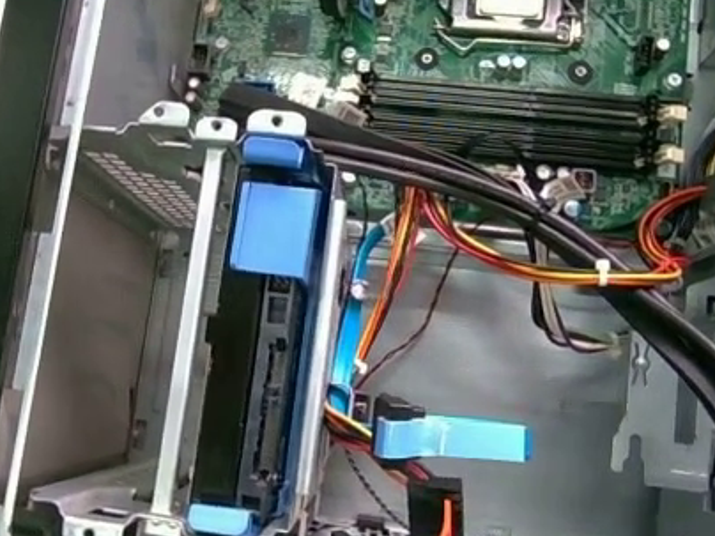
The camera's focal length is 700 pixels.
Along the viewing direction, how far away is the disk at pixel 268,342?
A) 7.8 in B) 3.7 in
A)
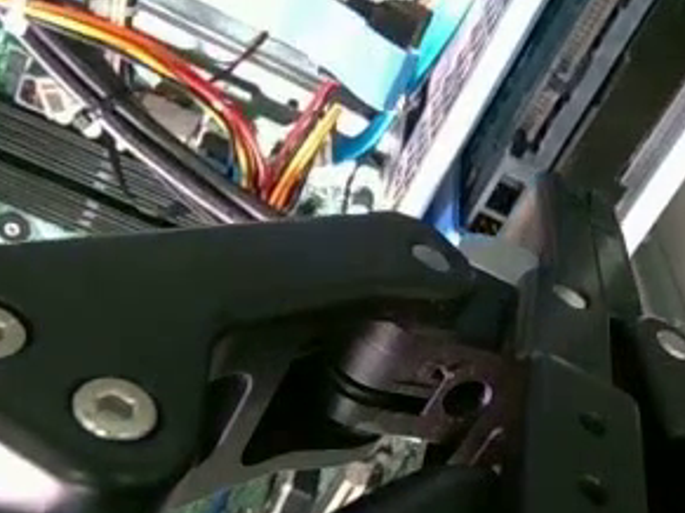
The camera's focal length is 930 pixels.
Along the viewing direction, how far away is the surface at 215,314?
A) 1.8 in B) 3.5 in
B)
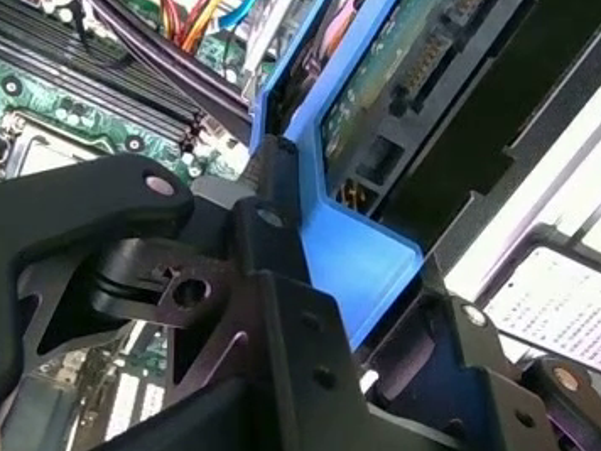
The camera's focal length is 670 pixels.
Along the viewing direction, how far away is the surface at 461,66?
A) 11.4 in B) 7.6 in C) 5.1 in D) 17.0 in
C)
